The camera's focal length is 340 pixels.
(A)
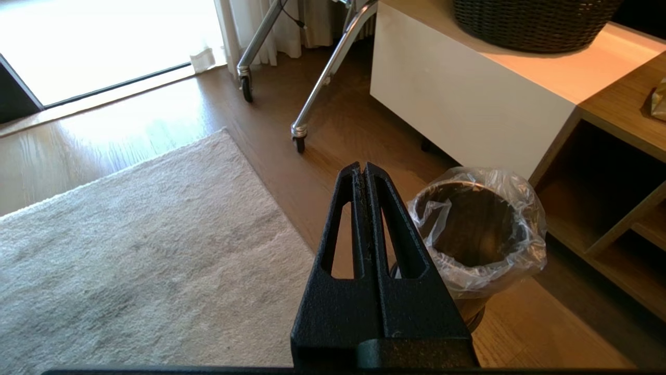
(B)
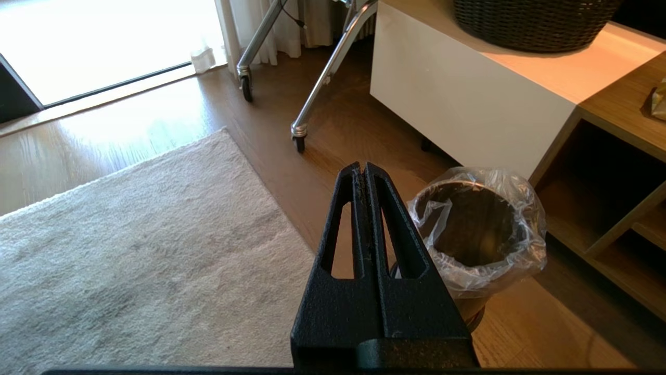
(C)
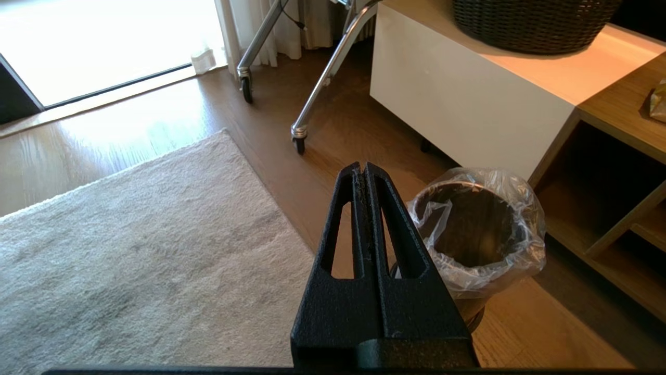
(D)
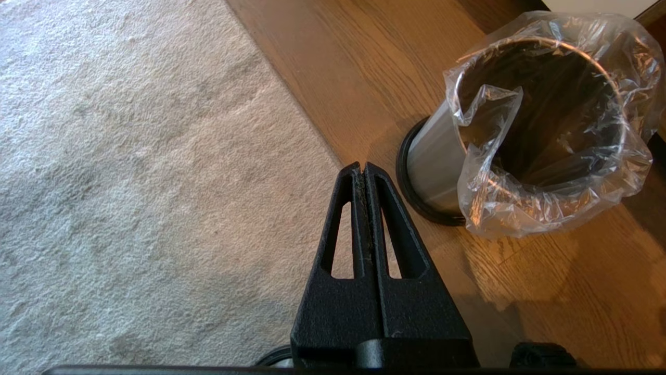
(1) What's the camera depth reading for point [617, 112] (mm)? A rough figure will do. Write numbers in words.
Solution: Three hundred seventy-four millimetres.
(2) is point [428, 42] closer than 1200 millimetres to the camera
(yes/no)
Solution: Yes.
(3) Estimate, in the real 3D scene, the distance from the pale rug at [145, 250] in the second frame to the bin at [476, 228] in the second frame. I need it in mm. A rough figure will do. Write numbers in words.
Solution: Eight hundred thirty millimetres.
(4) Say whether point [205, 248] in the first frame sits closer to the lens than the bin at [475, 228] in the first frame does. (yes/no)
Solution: No.
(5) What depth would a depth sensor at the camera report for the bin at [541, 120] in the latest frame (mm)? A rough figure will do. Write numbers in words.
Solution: Four hundred eighty-seven millimetres.
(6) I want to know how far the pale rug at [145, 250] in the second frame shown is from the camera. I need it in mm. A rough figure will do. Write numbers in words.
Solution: Nine hundred three millimetres.
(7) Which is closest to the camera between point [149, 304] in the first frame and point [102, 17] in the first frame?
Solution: Point [149, 304] in the first frame.
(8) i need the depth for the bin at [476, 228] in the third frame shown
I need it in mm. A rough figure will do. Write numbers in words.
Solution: Six hundred ninety-one millimetres.
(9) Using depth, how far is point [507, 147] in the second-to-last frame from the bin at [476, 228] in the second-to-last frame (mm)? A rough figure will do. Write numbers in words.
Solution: Two hundred thirty-seven millimetres.
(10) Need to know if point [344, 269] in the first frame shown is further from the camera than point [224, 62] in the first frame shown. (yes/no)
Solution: No.
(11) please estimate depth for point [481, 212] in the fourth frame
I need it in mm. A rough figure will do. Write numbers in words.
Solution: Three hundred thirty-six millimetres.
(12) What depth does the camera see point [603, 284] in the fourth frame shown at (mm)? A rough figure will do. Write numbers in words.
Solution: Six hundred fifty-six millimetres.
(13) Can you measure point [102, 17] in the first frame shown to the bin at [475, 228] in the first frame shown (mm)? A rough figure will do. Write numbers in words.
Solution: One thousand five hundred sixteen millimetres.
